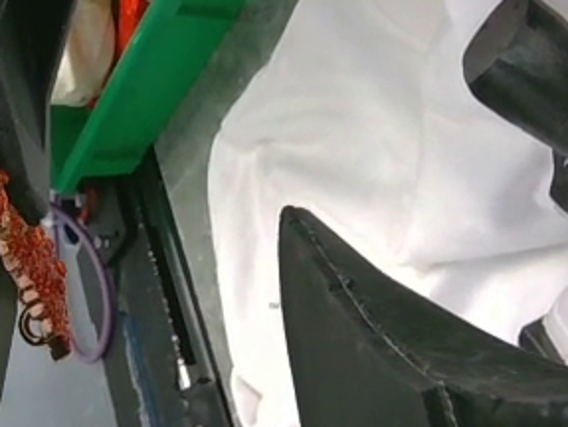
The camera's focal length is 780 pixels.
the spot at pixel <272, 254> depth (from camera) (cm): 41
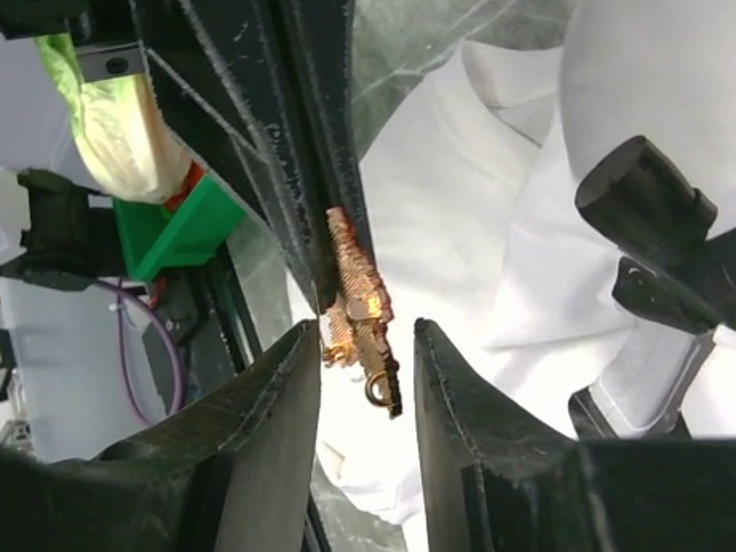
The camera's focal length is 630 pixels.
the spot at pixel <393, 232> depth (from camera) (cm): 37
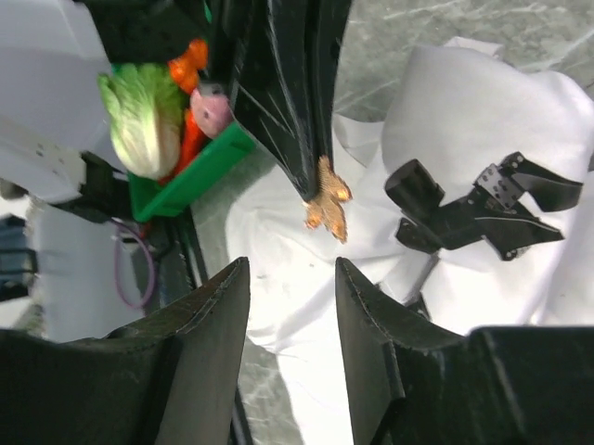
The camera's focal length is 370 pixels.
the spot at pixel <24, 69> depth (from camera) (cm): 64
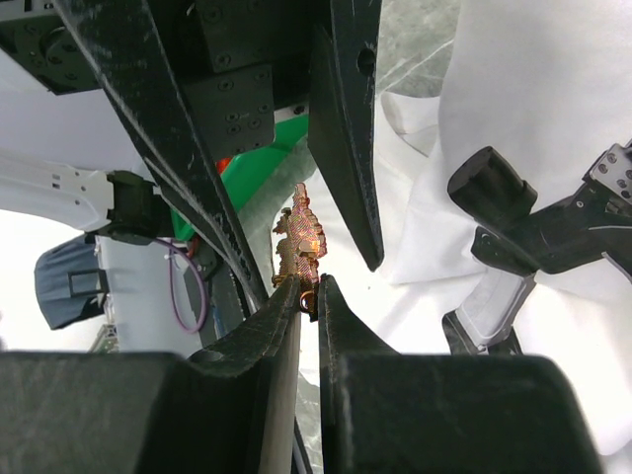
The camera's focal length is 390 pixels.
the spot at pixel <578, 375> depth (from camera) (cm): 20
